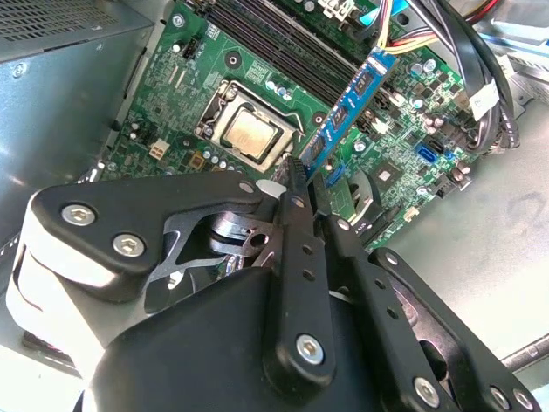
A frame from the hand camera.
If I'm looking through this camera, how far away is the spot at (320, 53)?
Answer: roughly 22.9cm
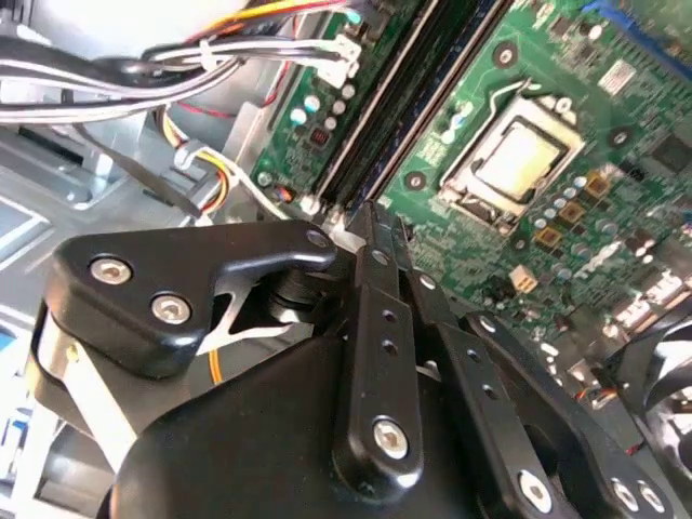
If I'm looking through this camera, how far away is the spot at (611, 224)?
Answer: roughly 24.6cm
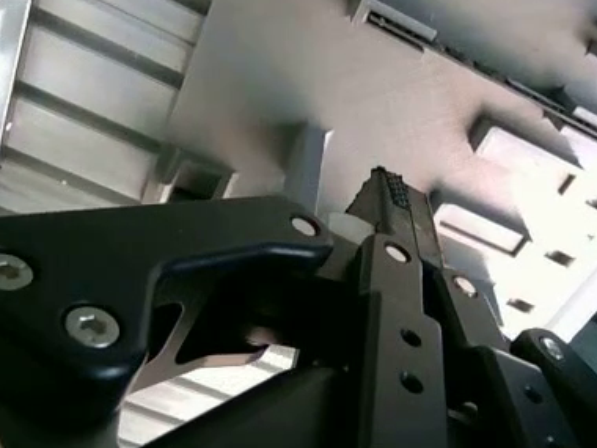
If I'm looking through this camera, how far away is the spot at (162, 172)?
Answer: roughly 33.8cm
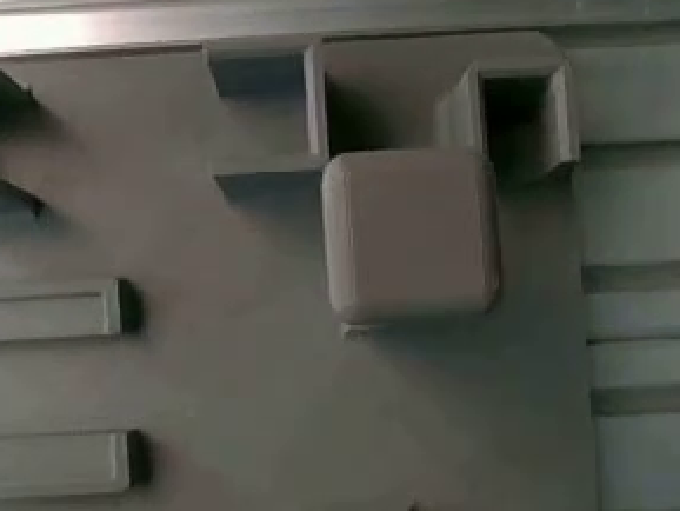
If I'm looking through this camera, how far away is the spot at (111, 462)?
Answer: roughly 27.6cm
